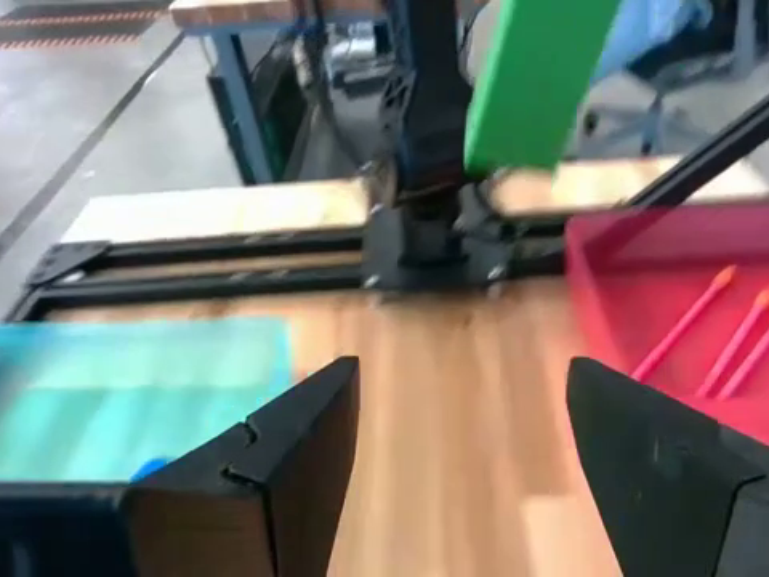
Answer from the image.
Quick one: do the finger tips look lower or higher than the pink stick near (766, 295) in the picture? Lower.
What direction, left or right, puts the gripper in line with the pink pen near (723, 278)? Right.
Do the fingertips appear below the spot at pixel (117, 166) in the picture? Yes.
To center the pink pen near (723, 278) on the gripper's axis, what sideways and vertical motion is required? 24.9 centimeters right, 8.6 centimeters down.
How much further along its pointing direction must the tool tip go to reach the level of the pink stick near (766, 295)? 31.2 centimeters.
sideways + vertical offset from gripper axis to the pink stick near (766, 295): 27.5 centimeters right, 9.5 centimeters down.
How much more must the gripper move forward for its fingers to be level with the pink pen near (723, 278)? 33.4 centimeters.
